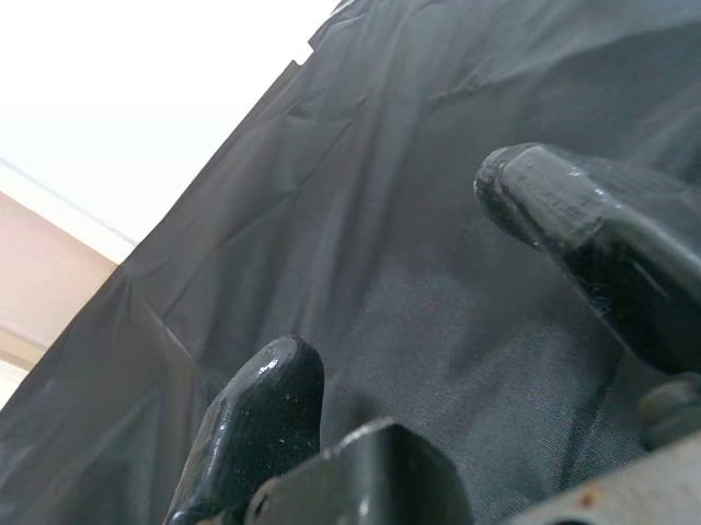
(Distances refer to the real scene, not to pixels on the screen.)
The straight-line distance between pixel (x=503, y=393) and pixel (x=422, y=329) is 4.2 centimetres.
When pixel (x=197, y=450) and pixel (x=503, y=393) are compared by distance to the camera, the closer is pixel (x=197, y=450).
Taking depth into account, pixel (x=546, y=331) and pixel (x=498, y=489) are 4.7 centimetres apart.
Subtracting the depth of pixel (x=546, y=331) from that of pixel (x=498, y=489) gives -2.4 centimetres.
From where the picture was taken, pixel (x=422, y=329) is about 16.2 centimetres away.
